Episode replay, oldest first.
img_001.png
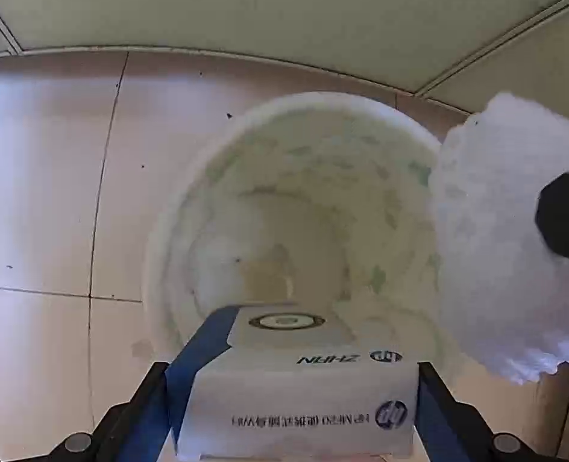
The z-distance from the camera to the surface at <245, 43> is 26.6 centimeters.
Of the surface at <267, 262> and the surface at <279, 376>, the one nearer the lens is the surface at <279, 376>.
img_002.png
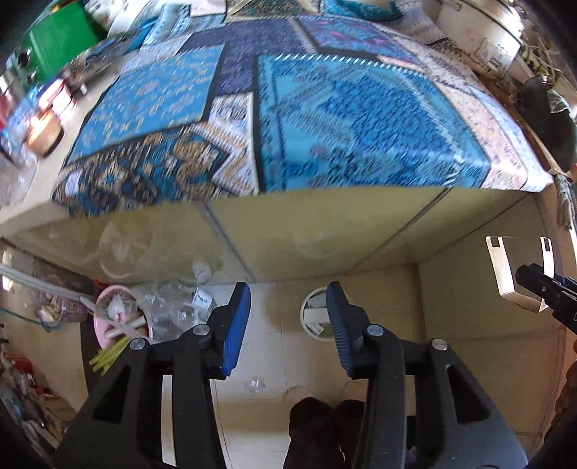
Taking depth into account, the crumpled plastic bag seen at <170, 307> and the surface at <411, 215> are 72.7 centimeters apart.
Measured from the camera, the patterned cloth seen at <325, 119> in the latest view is 17.1 centimeters away.
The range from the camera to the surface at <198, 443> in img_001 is 8.8 centimeters.
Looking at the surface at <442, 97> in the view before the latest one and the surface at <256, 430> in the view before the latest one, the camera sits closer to the surface at <256, 430> in the view before the latest one.
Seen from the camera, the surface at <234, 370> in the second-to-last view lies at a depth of 9.4 centimeters.
